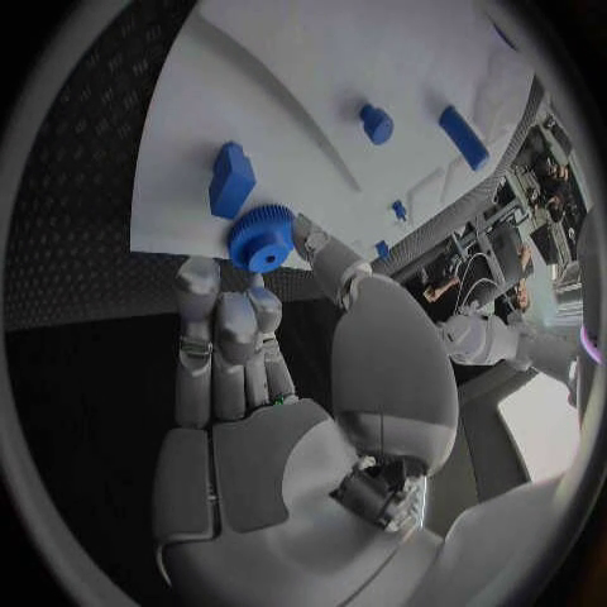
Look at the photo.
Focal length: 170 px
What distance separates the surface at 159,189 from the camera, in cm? 6.5
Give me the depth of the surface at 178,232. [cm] 9.7
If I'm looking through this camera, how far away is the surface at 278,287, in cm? 27.4
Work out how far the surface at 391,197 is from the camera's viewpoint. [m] 0.165
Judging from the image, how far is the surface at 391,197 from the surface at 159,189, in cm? 21.1
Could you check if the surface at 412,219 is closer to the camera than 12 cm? no
